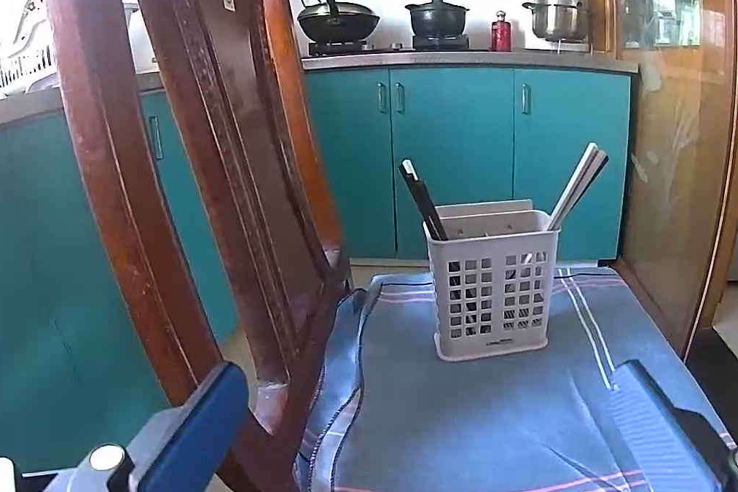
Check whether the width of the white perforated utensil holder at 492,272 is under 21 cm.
Yes.
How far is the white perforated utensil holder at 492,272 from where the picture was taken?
47.3 cm.
